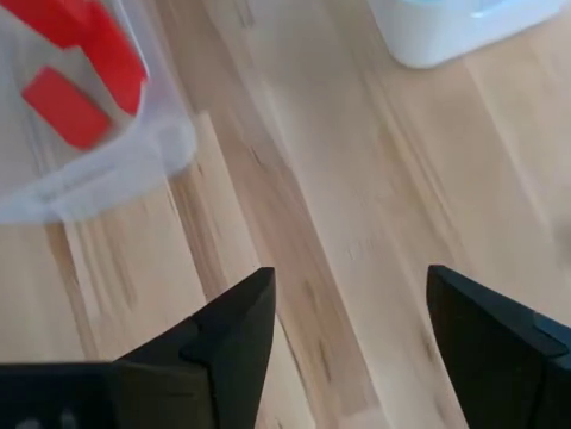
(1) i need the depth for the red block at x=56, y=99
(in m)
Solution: About 0.283 meters
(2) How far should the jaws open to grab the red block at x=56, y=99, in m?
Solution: About 0.032 meters
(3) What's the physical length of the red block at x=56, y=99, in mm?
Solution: About 66 millimeters
